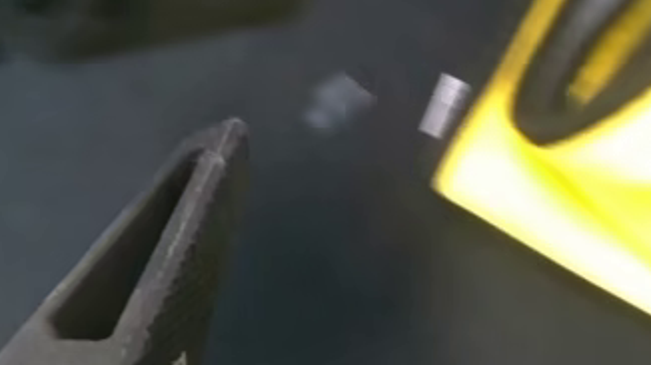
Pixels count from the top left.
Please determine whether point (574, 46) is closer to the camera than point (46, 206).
Yes
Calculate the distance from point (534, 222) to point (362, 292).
7.4 centimetres
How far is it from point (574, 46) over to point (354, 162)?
10.0 centimetres
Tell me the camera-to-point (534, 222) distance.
21.4 centimetres
